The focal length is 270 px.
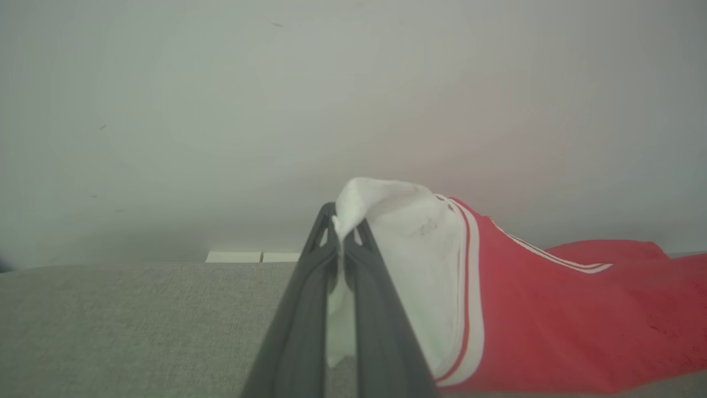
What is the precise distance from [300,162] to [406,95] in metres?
0.147

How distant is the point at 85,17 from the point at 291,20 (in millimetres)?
200

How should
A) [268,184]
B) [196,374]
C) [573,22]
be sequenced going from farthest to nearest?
1. [268,184]
2. [573,22]
3. [196,374]

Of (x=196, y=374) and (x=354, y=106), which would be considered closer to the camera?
(x=196, y=374)

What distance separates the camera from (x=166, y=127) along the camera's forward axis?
31.0 centimetres

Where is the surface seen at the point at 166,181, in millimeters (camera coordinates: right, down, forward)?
(-245, -12, 354)

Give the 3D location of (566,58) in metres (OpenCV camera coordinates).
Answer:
(0.219, -0.133, 0.262)

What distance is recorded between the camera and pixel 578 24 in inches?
9.59

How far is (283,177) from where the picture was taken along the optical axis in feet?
1.139

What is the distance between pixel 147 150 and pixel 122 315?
0.685 feet

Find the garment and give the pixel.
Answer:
[552,321]

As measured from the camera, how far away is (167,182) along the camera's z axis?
35.5 centimetres

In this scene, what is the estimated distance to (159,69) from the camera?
10.68 inches

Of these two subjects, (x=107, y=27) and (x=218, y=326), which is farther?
(x=107, y=27)

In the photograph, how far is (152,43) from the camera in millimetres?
257

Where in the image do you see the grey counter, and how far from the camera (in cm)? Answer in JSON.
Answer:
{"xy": [110, 332], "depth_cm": 18.6}

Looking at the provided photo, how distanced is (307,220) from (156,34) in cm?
27.0

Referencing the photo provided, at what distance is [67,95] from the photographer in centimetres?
28.6

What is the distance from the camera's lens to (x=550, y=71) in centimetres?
27.0
